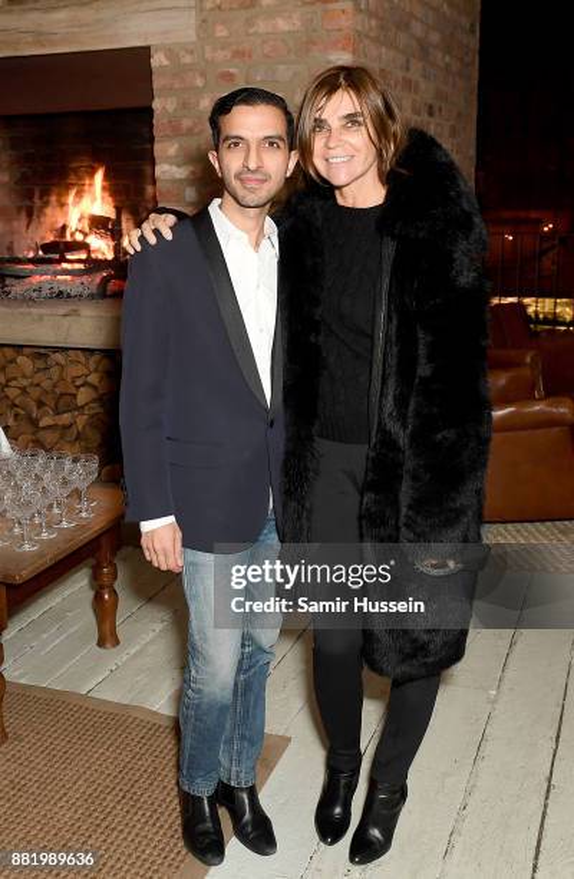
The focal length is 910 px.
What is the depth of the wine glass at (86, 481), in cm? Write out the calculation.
Edge pixels: (87, 454), (87, 519)
True size ≈ 20.1 cm
Size in the image = 519 - 454 = 65 px
Depth = focal length * true size / size in the image = 910 * 20.1 / 65 = 281.4 cm
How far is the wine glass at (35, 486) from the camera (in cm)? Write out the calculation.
Edge pixels: (26, 450), (42, 527)
True size ≈ 23.7 cm
Size in the image = sqrt((42 - 26)^2 + (527 - 450)^2) = 79 px
Depth = focal length * true size / size in the image = 910 * 23.7 / 79 = 273.0 cm
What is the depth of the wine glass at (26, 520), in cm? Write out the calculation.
Edge pixels: (23, 490), (24, 551)
True size ≈ 17.1 cm
Size in the image = sqrt((24 - 23)^2 + (551 - 490)^2) = 61 px
Depth = focal length * true size / size in the image = 910 * 17.1 / 61 = 255.1 cm
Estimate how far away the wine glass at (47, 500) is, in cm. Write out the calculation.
Edge pixels: (45, 470), (48, 539)
True size ≈ 20.2 cm
Size in the image = sqrt((48 - 45)^2 + (539 - 470)^2) = 69 px
Depth = focal length * true size / size in the image = 910 * 20.2 / 69 = 266.4 cm
